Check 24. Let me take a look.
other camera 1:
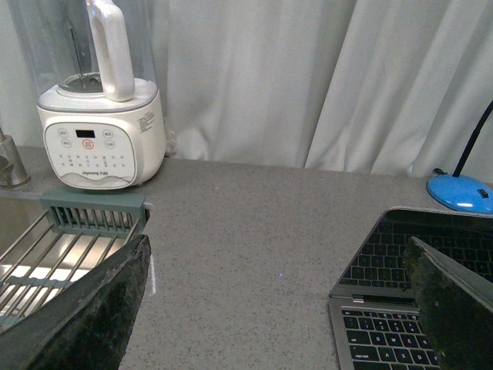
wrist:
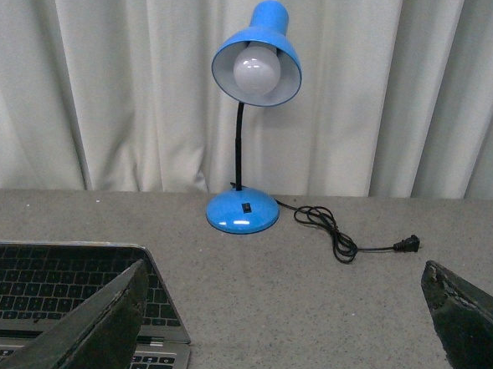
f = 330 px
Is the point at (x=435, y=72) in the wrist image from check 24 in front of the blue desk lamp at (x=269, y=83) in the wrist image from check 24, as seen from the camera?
no

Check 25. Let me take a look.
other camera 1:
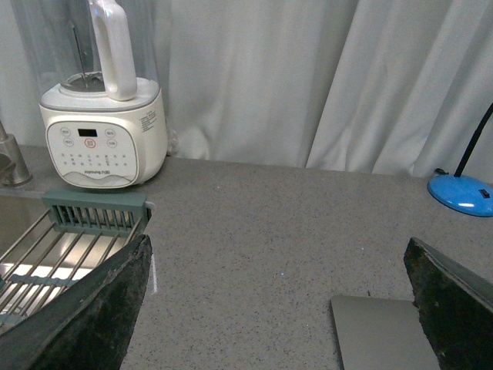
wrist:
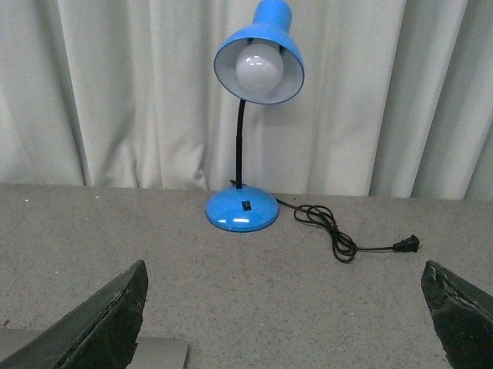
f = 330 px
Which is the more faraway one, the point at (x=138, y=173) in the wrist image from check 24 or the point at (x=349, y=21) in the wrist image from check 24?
the point at (x=138, y=173) in the wrist image from check 24

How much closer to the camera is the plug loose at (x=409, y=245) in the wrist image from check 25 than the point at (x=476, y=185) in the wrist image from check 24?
163 millimetres

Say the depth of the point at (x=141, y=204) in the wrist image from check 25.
667 millimetres

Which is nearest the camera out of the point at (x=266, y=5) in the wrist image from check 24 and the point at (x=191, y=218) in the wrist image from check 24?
the point at (x=266, y=5) in the wrist image from check 24

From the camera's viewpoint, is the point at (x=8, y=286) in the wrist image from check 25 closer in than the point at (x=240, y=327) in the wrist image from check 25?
no

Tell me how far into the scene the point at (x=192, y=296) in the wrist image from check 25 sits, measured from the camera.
456 millimetres

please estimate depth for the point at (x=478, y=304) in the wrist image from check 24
78 millimetres

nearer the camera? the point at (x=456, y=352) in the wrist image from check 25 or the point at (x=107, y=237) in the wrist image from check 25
the point at (x=456, y=352) in the wrist image from check 25

